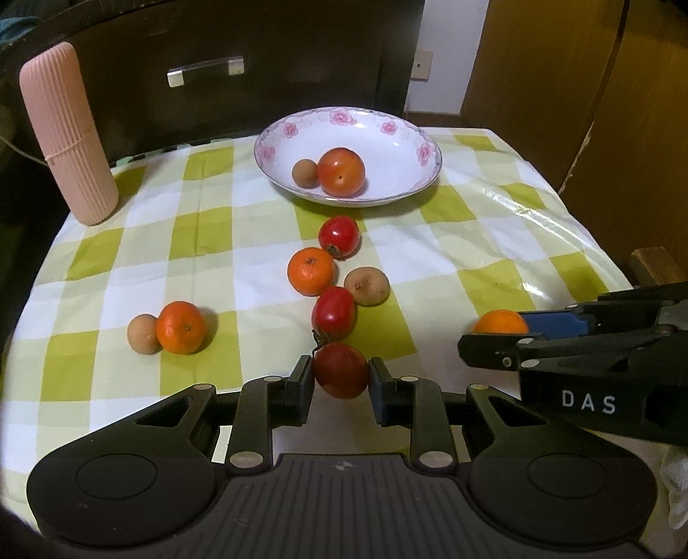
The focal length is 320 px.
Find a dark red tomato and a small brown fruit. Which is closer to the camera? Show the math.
Dark red tomato: pixel (340, 369), depth ~ 14.3 cm
Small brown fruit: pixel (304, 173), depth ~ 27.2 cm
Depths: 14.3 < 27.2
Answer: dark red tomato
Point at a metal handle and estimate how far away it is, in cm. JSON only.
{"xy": [205, 71], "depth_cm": 28.1}
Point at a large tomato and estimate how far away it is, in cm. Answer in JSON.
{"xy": [342, 171], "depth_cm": 26.1}
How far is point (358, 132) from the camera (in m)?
0.35
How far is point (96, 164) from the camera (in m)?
0.22
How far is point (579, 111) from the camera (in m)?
0.49
